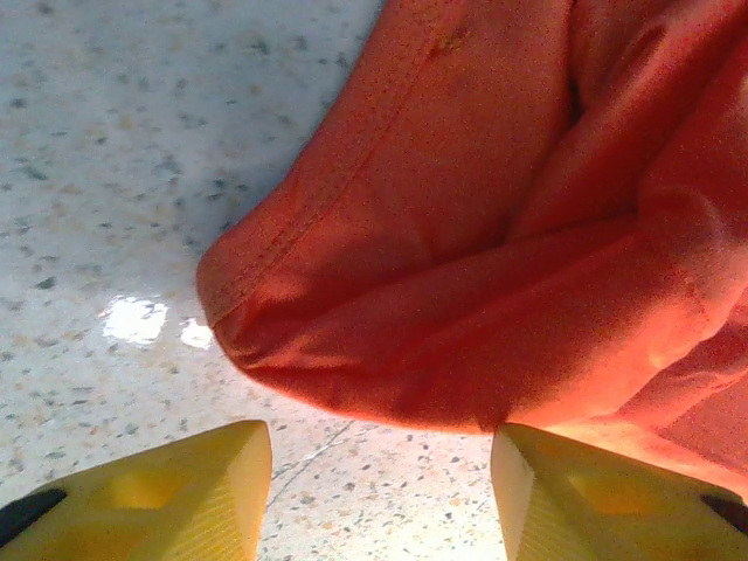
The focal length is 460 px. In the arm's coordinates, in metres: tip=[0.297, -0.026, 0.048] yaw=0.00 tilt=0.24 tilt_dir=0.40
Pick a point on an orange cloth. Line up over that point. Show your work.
Orange cloth: at (503, 236)
Where the gripper would land: (365, 398)
Error right in the picture ≈ 0.038 m
Error up in the picture ≈ 0.034 m
Picture right, in the arm's axes = (cos(yaw), sin(yaw)) = (cos(0.00), sin(0.00)) = (1.000, 0.000)
Picture up, in the arm's axes = (-sin(yaw), cos(yaw)) = (0.000, 1.000)
Move = error right * picture right + error up * picture up = 0.038 * (1.000, 0.000) + 0.034 * (0.000, 1.000) = (0.038, 0.034) m
New position = tip + move = (0.297, -0.026) + (0.038, 0.034) = (0.335, 0.008) m
Distance to move = sqrt(0.038^2 + 0.034^2) = 0.051 m
Already lined up (within 0.02 m)? 0.051 >= 0.02, so no
